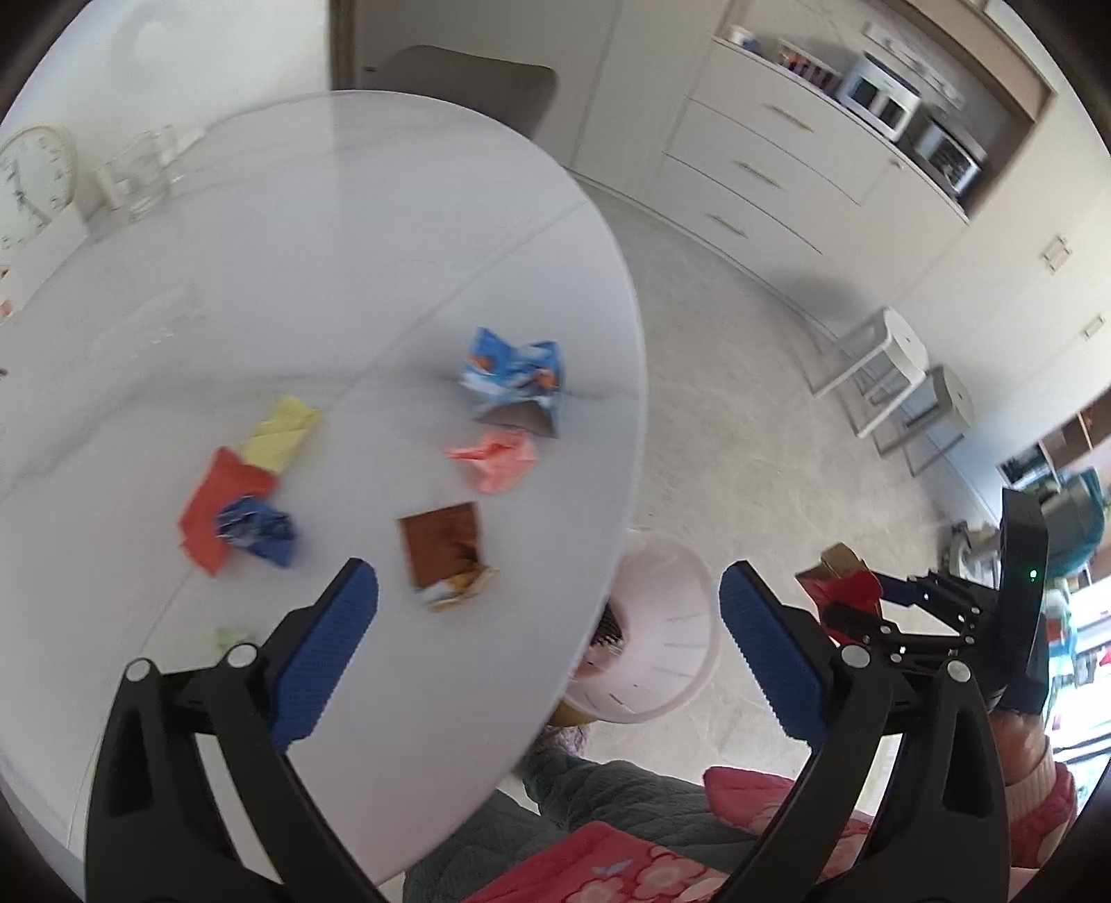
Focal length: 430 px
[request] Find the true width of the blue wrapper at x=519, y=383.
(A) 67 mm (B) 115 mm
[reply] (A)
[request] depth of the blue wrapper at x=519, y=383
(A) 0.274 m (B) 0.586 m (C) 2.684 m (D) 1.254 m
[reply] (A)
